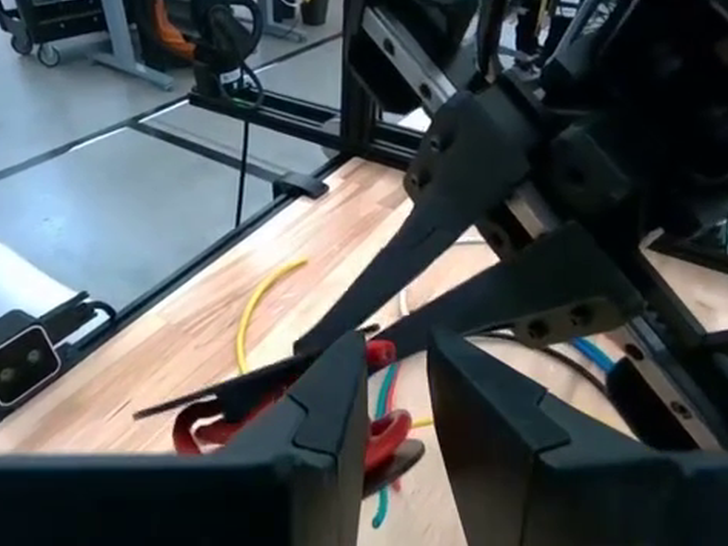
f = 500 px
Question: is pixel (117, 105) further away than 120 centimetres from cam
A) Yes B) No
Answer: A

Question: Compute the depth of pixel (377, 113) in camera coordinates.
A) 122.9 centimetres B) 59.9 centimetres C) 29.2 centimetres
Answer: B

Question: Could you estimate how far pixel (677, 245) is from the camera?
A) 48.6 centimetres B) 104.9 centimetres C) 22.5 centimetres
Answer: A

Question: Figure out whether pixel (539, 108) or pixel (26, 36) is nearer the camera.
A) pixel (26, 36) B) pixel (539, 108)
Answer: B

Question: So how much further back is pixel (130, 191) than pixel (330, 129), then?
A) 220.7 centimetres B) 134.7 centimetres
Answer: B

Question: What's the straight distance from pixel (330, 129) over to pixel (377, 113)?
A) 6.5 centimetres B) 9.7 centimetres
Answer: A

